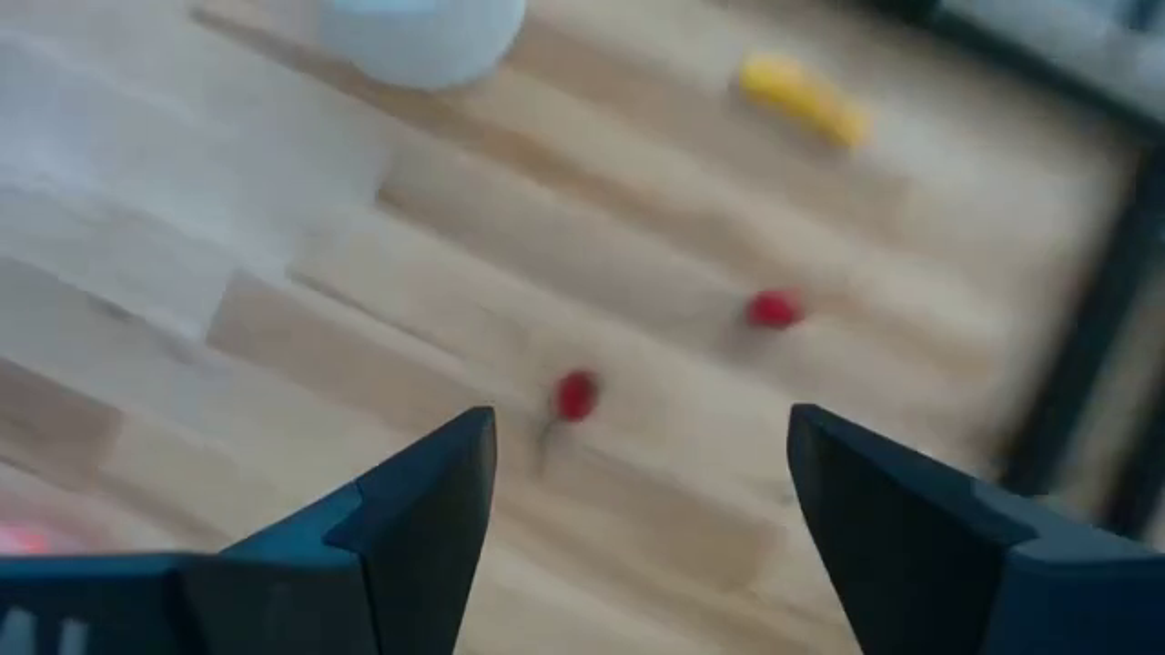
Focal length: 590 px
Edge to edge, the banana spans 23 mm.
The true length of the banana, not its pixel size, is 72 mm.
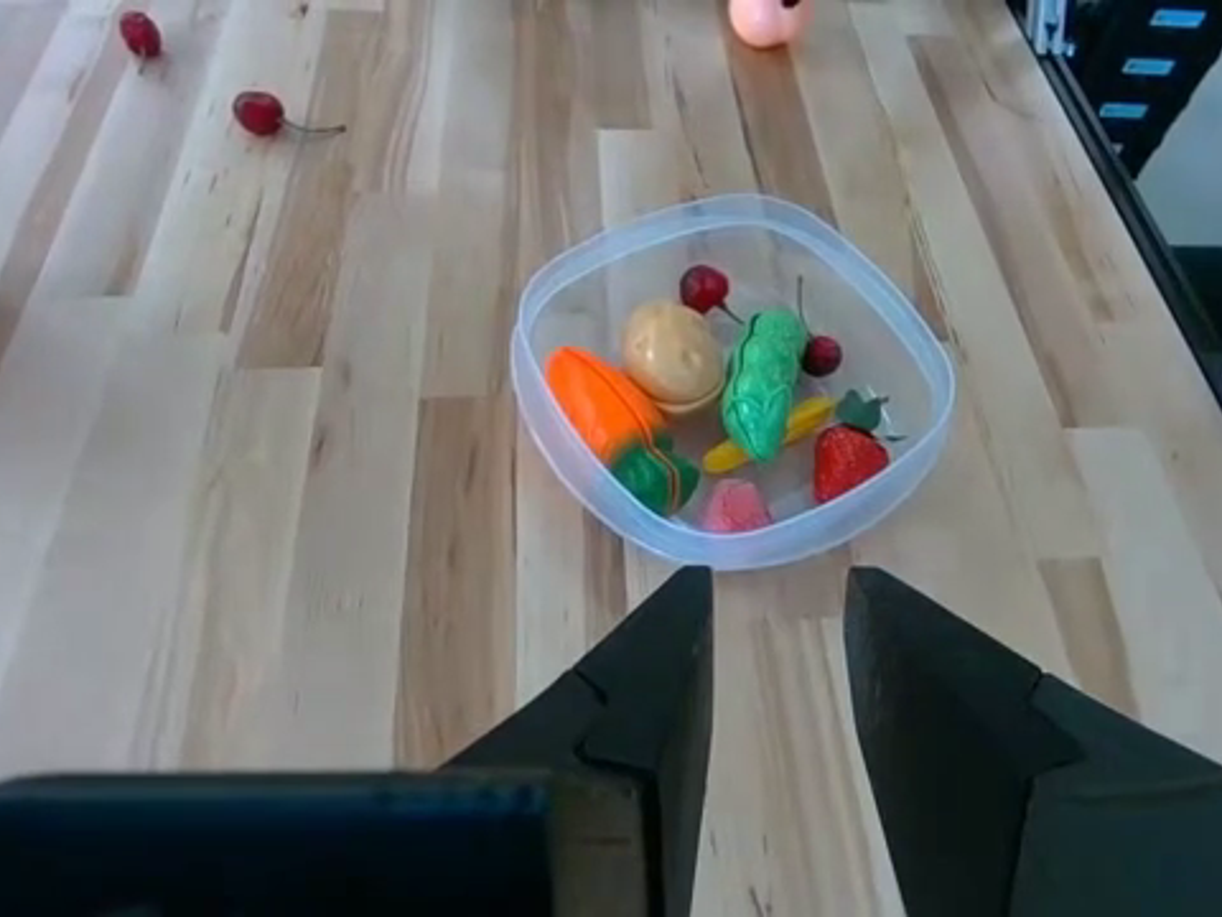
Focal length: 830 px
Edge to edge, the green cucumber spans 30 mm.
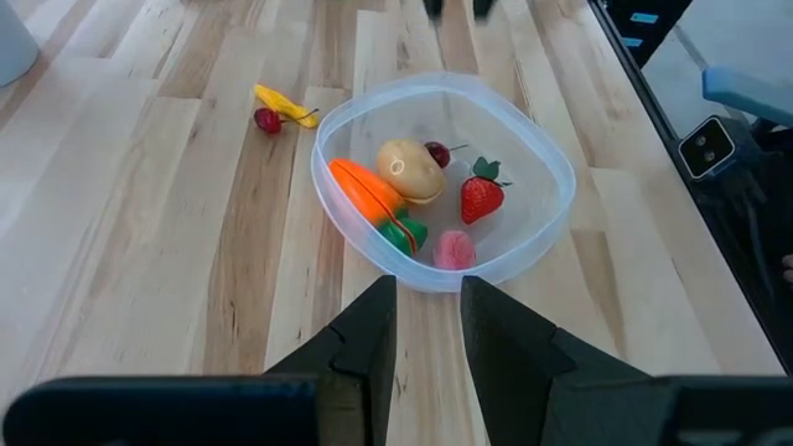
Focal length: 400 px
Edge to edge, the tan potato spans 39 mm.
